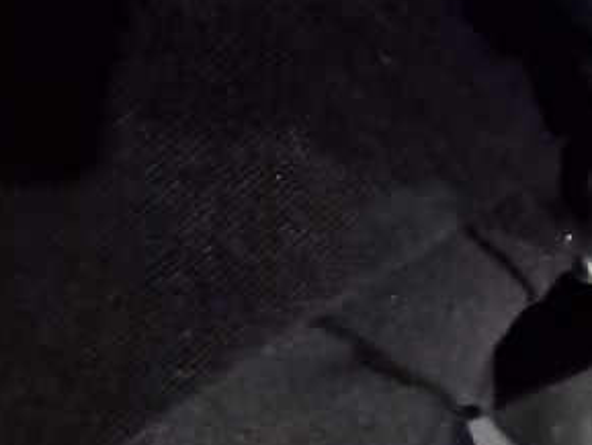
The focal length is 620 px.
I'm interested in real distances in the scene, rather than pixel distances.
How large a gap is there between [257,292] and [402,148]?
22 mm

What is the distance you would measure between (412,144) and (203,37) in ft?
0.078

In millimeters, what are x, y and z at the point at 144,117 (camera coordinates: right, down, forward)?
(-15, -10, 64)

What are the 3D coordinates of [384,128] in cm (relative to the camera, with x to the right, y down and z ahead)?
(0.9, -1.0, 6.5)

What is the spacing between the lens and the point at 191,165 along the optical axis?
6.7cm

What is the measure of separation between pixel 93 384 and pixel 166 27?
0.038m

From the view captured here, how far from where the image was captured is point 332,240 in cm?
6.6

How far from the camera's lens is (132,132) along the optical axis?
0.065 metres

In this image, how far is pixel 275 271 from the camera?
6.8cm

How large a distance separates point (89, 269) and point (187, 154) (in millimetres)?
15

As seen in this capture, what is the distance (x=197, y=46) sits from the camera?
2.42 inches

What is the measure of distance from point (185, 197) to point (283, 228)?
0.035 feet

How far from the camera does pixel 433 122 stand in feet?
0.213

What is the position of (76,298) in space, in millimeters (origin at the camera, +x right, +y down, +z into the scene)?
(-22, 7, 70)

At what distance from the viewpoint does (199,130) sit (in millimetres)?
65

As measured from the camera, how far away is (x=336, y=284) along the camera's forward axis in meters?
0.067

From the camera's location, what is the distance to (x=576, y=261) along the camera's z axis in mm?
94
